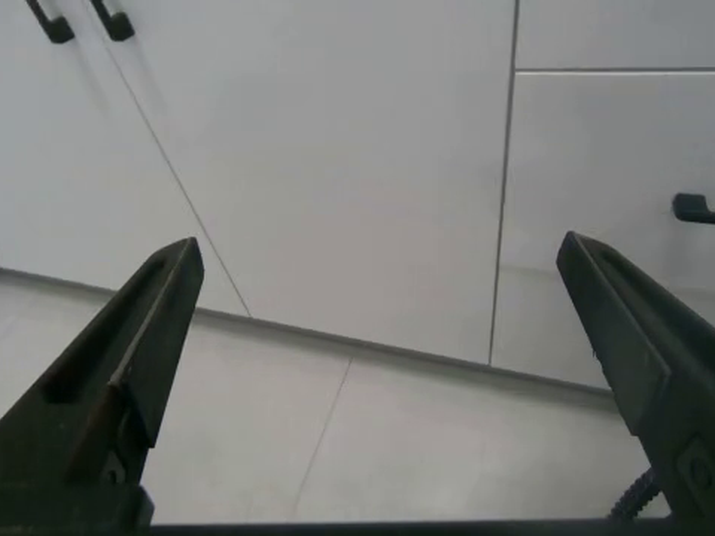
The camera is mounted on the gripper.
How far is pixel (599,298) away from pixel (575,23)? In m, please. 0.312 m
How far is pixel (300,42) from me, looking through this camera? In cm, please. 42.0 cm
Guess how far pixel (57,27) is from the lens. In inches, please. 18.5 in
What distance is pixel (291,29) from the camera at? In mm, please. 413 mm
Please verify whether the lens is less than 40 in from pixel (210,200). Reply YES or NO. YES
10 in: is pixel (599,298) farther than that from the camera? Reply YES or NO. NO
